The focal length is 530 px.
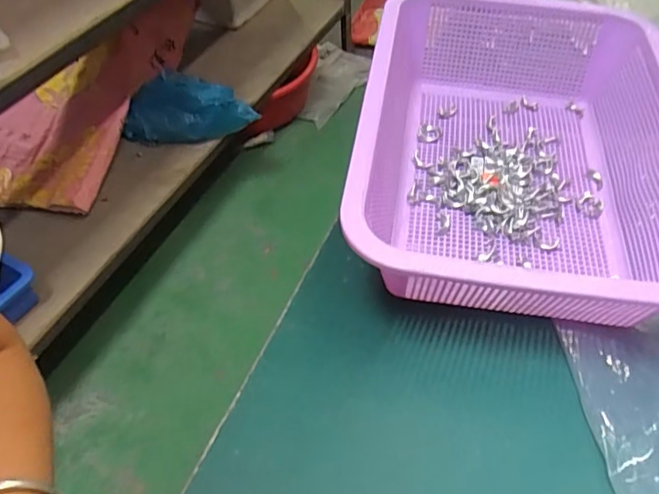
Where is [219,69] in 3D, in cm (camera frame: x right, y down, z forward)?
(-25.4, -41.4, 125.7)

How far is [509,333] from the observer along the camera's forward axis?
33.2cm

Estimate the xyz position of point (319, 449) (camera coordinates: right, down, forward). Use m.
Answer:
(-0.005, 0.109, 0.289)

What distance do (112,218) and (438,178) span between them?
0.824m

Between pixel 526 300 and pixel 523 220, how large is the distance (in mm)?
82

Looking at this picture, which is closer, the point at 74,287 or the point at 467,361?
the point at 467,361

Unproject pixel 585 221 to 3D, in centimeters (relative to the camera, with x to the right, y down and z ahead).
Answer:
(19.0, -1.9, 38.3)

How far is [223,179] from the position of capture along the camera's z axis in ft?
4.405

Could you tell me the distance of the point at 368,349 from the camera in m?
0.326

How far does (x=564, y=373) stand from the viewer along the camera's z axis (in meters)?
0.314

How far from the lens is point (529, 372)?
1.039 ft

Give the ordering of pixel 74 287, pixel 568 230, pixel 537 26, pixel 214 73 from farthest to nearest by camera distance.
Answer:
pixel 214 73 > pixel 74 287 > pixel 537 26 > pixel 568 230

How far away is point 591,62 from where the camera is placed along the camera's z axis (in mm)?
441

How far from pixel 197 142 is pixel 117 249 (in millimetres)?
294

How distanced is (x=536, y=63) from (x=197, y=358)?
0.905 meters

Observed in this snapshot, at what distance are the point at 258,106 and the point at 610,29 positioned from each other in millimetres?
984

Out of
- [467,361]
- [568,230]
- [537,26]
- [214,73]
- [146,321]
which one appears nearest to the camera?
[467,361]

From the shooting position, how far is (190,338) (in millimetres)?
1155

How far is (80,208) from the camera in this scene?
42.25 inches

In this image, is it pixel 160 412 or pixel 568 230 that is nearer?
pixel 568 230

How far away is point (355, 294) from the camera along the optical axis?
348 millimetres

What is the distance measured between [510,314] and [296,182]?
1.107 meters
